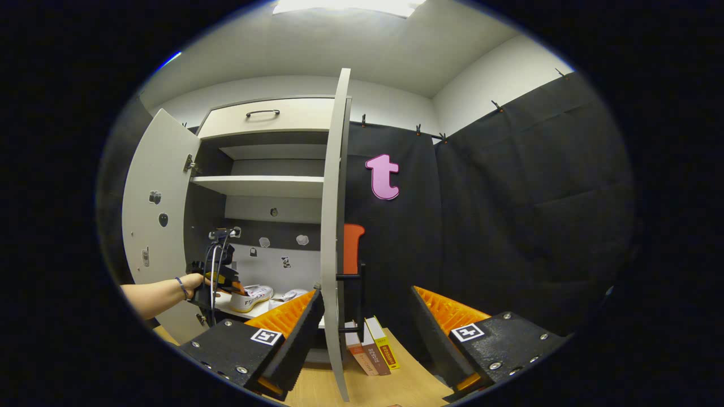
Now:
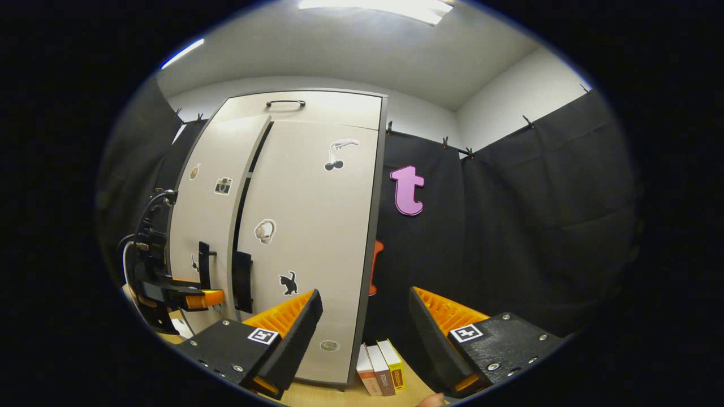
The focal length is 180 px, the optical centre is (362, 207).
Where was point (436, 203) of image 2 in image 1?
[411, 187]
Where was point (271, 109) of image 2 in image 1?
[251, 119]
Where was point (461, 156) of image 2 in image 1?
[435, 141]
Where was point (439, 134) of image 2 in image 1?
[413, 122]
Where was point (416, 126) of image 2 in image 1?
[391, 116]
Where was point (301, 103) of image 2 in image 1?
[276, 112]
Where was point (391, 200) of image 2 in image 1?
[368, 187]
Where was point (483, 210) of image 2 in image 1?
[457, 192]
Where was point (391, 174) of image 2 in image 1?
[366, 163]
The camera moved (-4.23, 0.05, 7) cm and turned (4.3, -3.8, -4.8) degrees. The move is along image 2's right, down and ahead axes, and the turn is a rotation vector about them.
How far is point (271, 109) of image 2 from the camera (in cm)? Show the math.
In image 1: (251, 119)
Lens distortion: too large to triangulate
Depth by eye ≈ 35.6 cm
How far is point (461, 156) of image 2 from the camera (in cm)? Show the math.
In image 1: (435, 141)
Lens distortion: too large to triangulate
Depth by eye ≈ 101.6 cm
